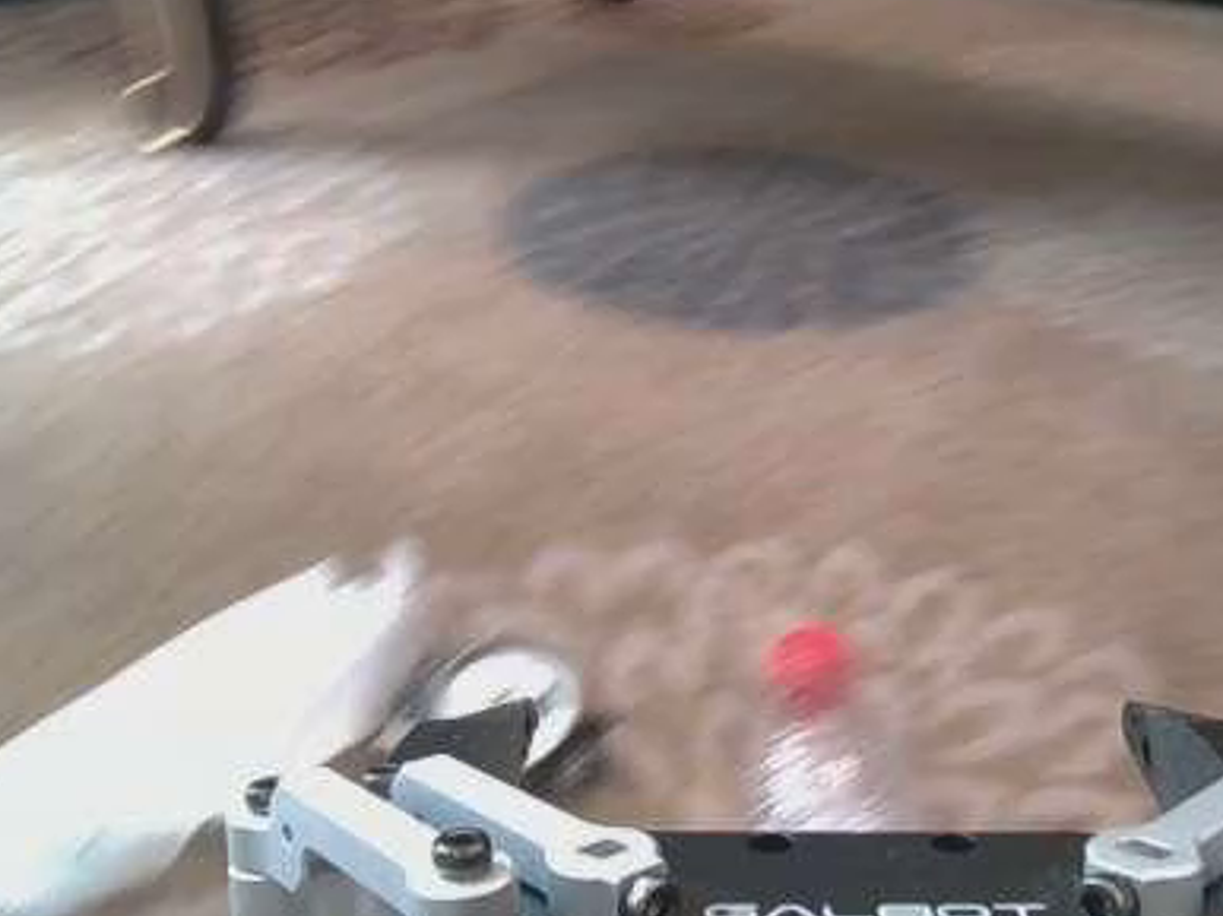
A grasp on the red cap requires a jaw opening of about 3.4 centimeters.
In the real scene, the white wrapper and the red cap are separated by 24.6 centimeters, point to point.
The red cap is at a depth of 47.5 centimeters.
